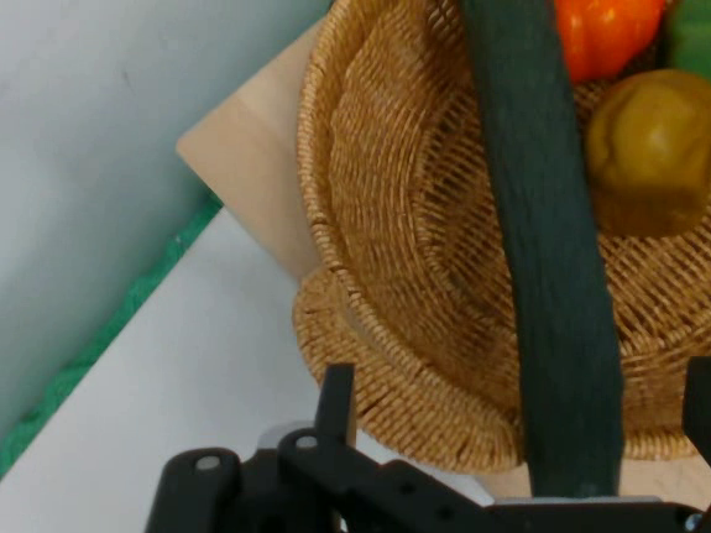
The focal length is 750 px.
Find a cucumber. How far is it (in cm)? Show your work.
Position in the image: (549, 271)
Edges: (505, 253), (596, 239)
Size in the image = √((596 − 505)² + (253 − 239)²) = 92 px
Physical size ≈ 3.3 cm
Depth = focal length × physical size / size in the image = 750 × 3.3 / 92 = 26.9 cm
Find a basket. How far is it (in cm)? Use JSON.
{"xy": [408, 247], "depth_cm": 37.0}
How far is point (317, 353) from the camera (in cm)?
25.2
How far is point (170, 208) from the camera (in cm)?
64.2
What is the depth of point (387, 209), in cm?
37.3
